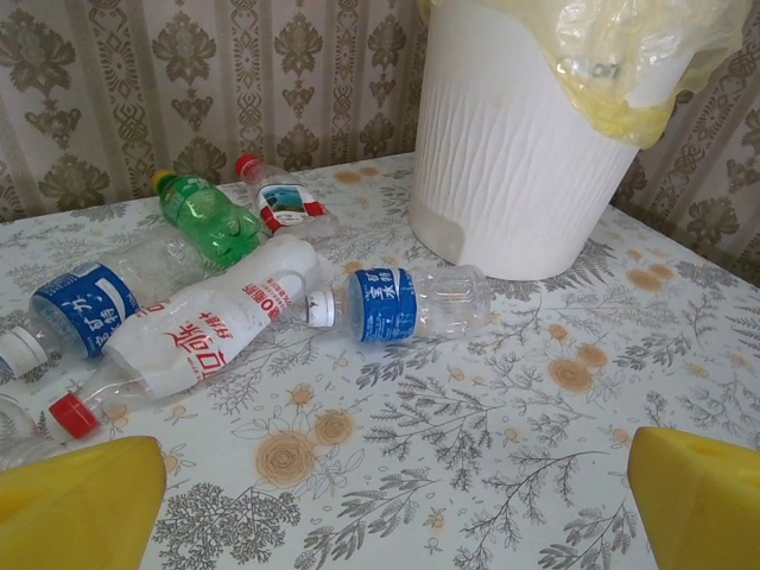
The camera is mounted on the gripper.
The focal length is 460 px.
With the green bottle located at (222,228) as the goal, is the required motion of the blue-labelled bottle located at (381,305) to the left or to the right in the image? left
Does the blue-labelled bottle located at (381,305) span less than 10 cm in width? yes
